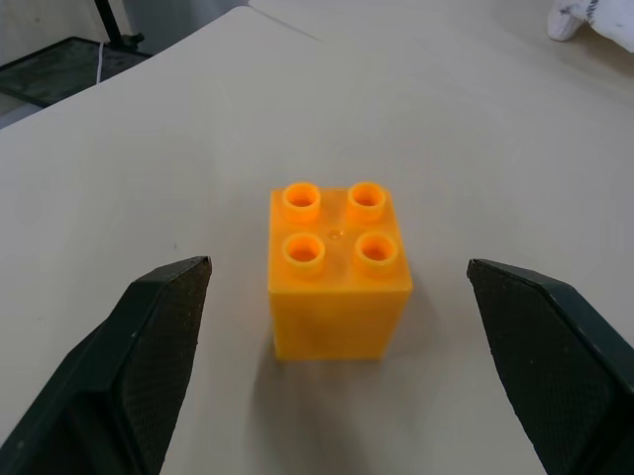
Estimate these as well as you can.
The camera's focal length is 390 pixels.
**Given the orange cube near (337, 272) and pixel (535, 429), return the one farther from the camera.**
The orange cube near (337, 272).

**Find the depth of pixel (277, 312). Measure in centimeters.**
Approx. 9.5 cm.

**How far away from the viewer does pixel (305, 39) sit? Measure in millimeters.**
Approx. 262 mm.

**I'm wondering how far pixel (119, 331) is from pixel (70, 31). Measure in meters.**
Approx. 1.119 m.

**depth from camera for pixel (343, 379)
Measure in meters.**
Approx. 0.113 m.

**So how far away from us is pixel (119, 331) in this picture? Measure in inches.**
Approx. 2.5 in.

